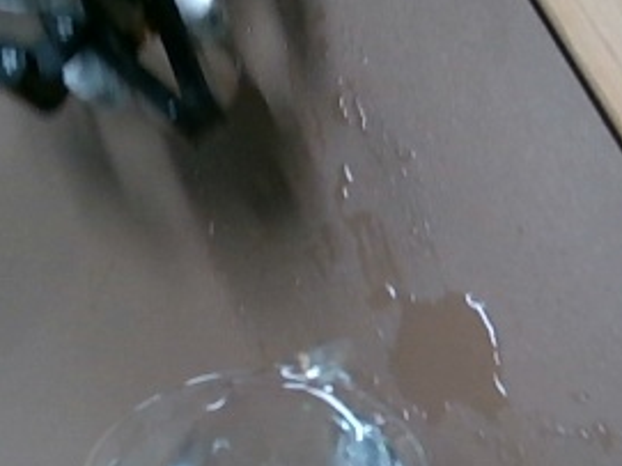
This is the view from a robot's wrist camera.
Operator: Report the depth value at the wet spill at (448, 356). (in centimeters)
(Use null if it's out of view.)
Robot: 29.9 cm, roughly.
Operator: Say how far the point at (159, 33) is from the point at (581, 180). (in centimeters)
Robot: 14.4 cm
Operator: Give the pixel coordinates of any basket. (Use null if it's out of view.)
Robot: null
